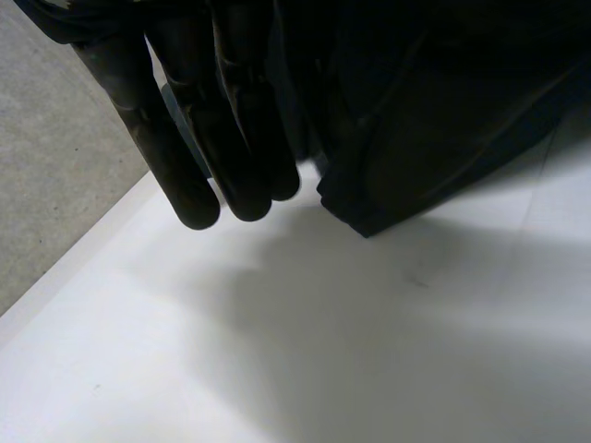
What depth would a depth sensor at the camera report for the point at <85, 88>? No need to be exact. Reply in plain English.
The camera is 51 centimeters from the point at <85, 88>.
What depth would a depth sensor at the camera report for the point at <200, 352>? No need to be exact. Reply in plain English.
The camera is 15 centimeters from the point at <200, 352>.
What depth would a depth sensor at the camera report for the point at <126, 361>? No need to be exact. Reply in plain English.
The camera is 17 centimeters from the point at <126, 361>.
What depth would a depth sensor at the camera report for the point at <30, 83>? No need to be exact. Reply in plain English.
The camera is 47 centimeters from the point at <30, 83>.
